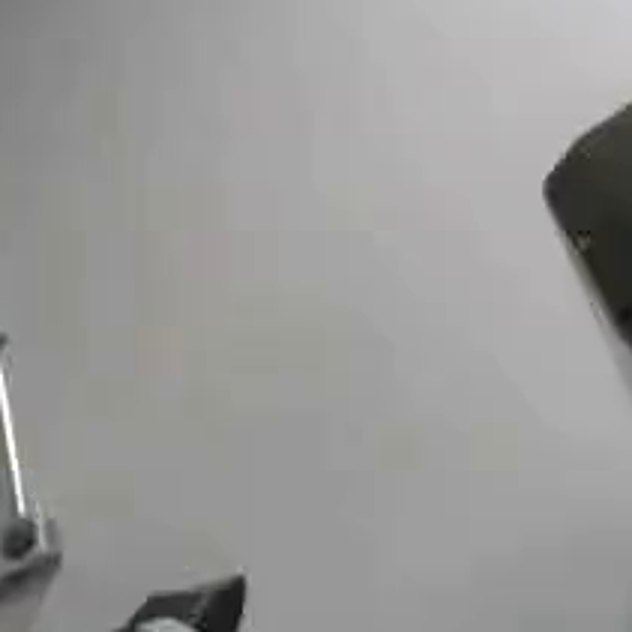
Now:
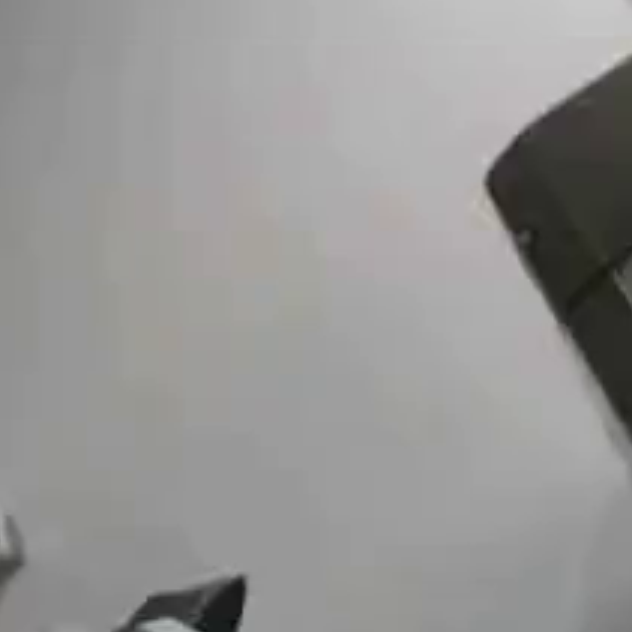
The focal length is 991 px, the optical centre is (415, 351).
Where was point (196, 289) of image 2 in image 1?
[240, 294]
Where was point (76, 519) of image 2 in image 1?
[116, 520]
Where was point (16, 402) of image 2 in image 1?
[60, 403]
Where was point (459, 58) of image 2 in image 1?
[509, 70]
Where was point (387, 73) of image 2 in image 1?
[437, 83]
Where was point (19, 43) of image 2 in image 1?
[73, 49]
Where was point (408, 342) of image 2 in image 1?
[452, 353]
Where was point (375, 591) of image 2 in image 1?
[413, 602]
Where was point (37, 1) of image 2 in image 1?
[91, 8]
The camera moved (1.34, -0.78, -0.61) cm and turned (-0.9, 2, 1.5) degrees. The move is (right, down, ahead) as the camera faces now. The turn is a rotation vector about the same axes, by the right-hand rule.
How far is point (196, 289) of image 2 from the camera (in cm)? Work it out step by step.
Match in image 1: (240, 294)
Lens distortion: small
Corrected for the turn = (240, 294) rotated by (0.9, -2, -1.5) degrees = (202, 283)
Shift in x = 202 − 196 = 6 px, too small to triangulate
Depth by eye ≈ 163.3 cm
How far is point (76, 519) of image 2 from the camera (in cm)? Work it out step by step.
Match in image 1: (116, 520)
Lens distortion: small
Corrected for the turn = (116, 520) rotated by (0.9, -2, -1.5) degrees = (83, 514)
Shift in x = 83 − 76 = 7 px, too small to triangulate
Depth by eye ≈ 154.3 cm
